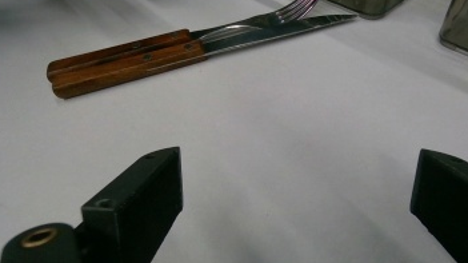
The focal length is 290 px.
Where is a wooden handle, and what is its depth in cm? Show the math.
Pixel: (96, 70)
Endpoints: (53, 81), (201, 44)
Size in the image = √((201 - 53)² + (81 - 44)²) = 153 px
Physical size ≈ 9.7 cm
Depth = focal length × physical size / size in the image = 290 × 9.7 / 153 = 18.4 cm
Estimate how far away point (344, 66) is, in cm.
17.4
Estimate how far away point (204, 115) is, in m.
0.162
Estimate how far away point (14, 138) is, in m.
0.170
